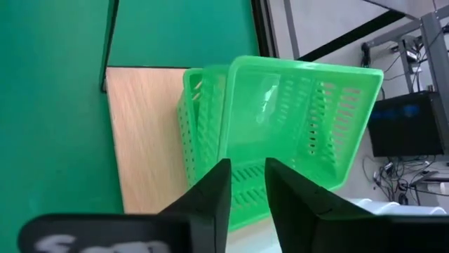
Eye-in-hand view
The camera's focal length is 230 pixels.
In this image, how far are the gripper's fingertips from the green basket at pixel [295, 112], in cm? 15.1
